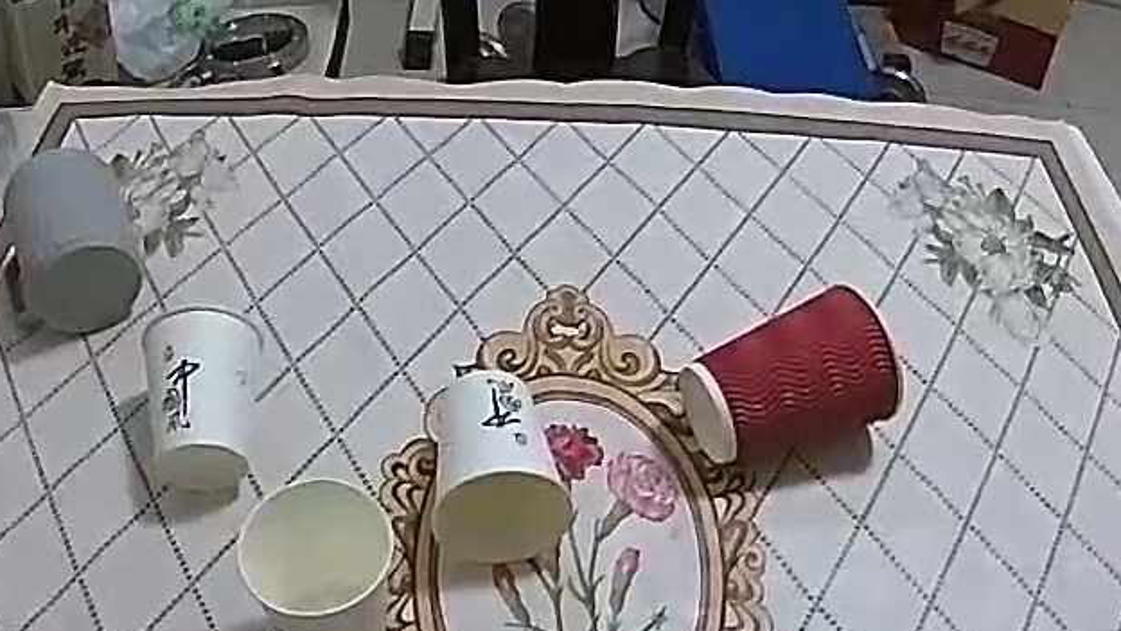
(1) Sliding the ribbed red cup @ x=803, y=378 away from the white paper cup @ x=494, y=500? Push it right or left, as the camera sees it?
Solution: Right.
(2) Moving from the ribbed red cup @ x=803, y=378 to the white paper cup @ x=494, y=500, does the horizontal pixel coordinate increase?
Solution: No.
